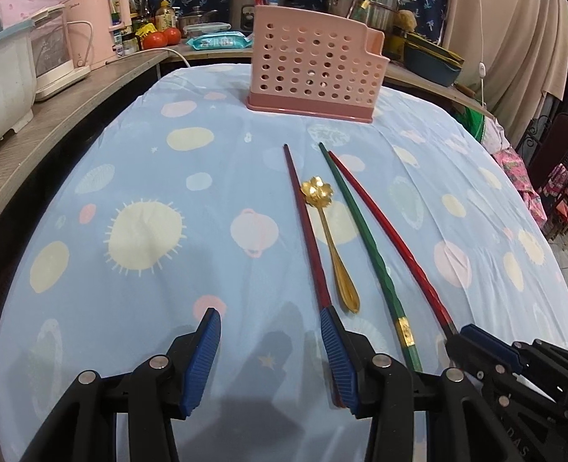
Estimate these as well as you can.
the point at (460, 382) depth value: 6 cm
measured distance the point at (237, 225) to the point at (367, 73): 28 cm
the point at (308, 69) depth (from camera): 28 cm
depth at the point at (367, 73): 29 cm
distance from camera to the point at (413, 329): 15 cm
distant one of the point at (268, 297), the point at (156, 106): the point at (156, 106)
